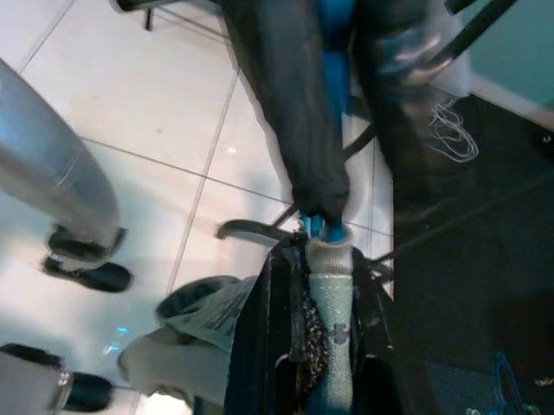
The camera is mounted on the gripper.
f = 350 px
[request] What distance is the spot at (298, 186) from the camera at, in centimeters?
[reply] 8.0 centimeters
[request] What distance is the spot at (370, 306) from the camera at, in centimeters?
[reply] 7.8 centimeters
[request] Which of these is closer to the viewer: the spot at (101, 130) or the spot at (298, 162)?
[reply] the spot at (298, 162)
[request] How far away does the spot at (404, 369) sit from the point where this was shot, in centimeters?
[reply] 6.5 centimeters
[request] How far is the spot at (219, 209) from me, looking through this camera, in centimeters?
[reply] 98.7 centimeters
